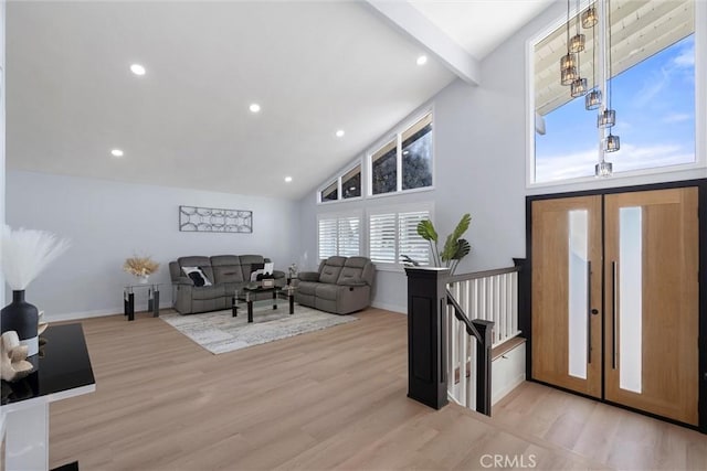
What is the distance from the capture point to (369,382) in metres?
2.95

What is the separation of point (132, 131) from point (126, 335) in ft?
9.58

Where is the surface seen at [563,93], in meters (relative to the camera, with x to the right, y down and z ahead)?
(2.68, -1.82, 4.04)

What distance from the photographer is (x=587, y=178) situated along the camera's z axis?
3588mm

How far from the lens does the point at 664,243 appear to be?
3.05m

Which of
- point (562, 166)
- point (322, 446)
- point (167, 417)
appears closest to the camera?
point (322, 446)

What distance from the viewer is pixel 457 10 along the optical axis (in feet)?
12.3

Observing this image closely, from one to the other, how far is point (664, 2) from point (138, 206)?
810cm

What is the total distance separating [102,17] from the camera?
9.96 feet

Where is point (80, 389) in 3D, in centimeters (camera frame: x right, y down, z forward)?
(-102, 58, 119)

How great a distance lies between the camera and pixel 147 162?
17.9ft

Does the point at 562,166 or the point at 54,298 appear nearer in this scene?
the point at 562,166

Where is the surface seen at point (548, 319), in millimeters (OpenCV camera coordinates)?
(2345, 1010, 3807)

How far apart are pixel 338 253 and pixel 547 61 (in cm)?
509

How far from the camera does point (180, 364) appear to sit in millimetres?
3396

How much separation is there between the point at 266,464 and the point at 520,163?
14.1 feet

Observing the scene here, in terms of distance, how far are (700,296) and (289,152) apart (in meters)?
5.81

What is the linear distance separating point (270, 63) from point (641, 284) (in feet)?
15.7

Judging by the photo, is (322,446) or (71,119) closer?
(322,446)

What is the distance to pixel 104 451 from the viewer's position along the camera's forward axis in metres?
1.98

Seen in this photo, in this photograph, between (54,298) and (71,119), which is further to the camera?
(54,298)

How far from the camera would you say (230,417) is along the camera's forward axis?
7.73 feet

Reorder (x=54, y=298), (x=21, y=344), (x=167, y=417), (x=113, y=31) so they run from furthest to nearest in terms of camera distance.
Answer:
1. (x=54, y=298)
2. (x=113, y=31)
3. (x=167, y=417)
4. (x=21, y=344)
